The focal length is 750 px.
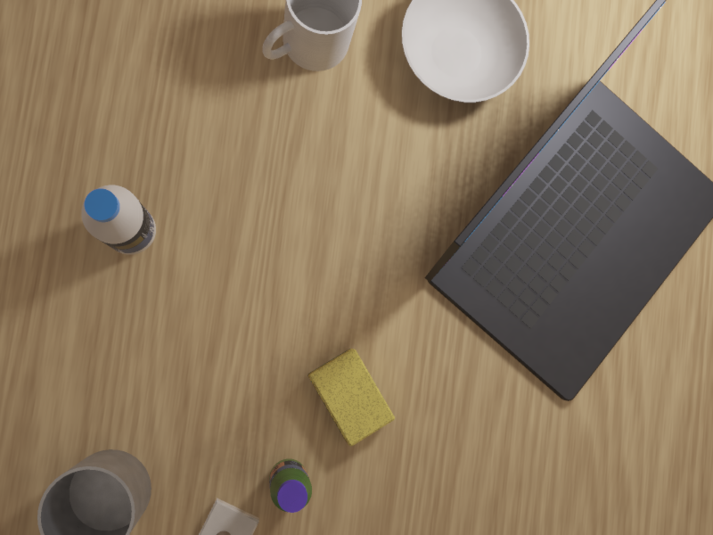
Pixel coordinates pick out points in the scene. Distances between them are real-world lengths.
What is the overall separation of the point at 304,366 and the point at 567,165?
0.40 metres

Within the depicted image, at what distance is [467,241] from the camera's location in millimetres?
900

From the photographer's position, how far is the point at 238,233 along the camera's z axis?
0.88 meters

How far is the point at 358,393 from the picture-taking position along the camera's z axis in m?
0.85

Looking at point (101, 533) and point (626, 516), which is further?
point (626, 516)

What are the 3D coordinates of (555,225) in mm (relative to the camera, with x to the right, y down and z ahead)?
(243, -52, 916)

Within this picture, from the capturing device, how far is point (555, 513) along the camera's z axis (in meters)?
0.89

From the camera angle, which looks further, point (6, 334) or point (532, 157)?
point (6, 334)

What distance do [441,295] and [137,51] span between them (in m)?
0.46

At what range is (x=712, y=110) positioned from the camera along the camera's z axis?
0.97 meters

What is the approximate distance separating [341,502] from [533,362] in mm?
279

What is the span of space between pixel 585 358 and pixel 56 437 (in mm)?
617

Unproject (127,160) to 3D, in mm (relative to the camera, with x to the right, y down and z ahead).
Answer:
(-266, -123, 869)

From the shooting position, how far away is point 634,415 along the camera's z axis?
3.014ft

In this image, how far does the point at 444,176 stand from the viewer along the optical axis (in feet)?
3.01

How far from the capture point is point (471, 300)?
35.18 inches

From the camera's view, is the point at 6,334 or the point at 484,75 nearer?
the point at 6,334
